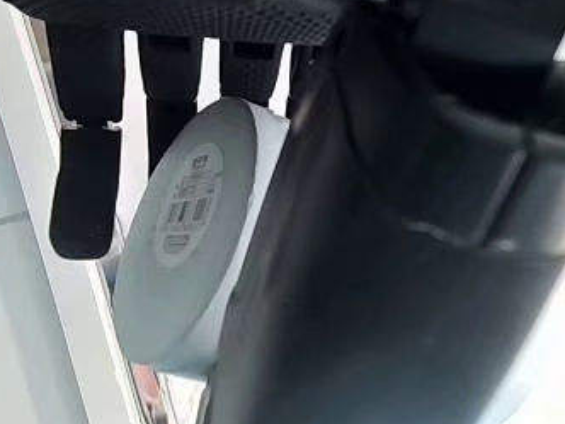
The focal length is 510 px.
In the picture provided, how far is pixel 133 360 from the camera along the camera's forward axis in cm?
11.2

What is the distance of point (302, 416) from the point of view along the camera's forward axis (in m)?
0.068

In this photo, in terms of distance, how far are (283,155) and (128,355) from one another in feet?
0.226

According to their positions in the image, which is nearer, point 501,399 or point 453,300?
point 453,300

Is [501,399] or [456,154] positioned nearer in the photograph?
[456,154]

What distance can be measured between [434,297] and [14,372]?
2.115 feet

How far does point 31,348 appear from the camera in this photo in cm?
59.4

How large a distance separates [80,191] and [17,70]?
1.628 ft

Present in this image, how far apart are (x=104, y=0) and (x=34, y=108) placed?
1.832ft

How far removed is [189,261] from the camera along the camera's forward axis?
0.112 m

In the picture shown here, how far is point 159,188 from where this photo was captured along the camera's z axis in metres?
0.134

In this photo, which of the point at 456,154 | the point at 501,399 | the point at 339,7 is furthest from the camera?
the point at 501,399

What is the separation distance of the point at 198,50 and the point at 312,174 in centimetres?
10.1

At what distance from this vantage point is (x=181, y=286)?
0.110 m

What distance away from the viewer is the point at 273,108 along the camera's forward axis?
0.157 metres

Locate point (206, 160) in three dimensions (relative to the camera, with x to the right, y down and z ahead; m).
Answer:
(-0.019, -0.013, 0.125)

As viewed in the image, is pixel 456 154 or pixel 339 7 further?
pixel 339 7

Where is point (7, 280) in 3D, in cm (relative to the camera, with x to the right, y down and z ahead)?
(-31.5, 7.6, 59.1)

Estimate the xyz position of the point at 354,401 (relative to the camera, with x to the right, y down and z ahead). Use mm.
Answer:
(9, 22, 65)

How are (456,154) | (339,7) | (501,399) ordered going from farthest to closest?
(501,399) → (339,7) → (456,154)

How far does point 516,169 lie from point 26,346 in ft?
2.120

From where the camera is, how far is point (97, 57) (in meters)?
0.132

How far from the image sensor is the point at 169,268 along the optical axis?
11.6cm
